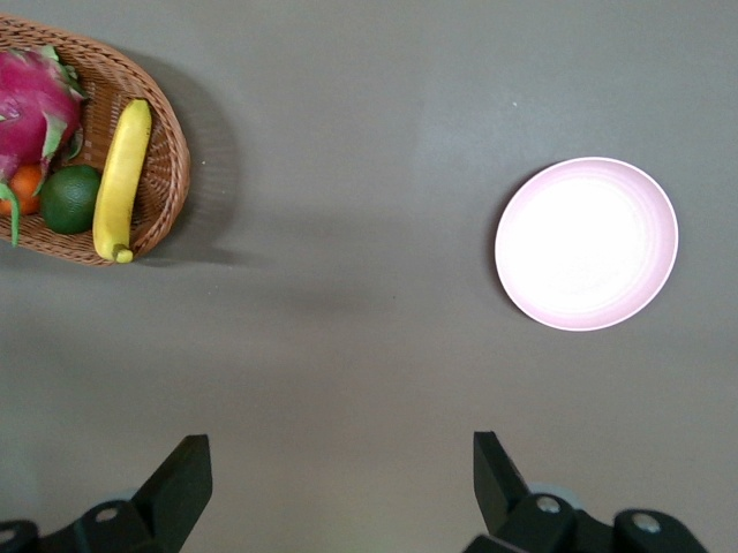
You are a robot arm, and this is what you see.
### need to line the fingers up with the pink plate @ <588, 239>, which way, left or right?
right

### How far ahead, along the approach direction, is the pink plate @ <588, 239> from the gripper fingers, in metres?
0.356 metres

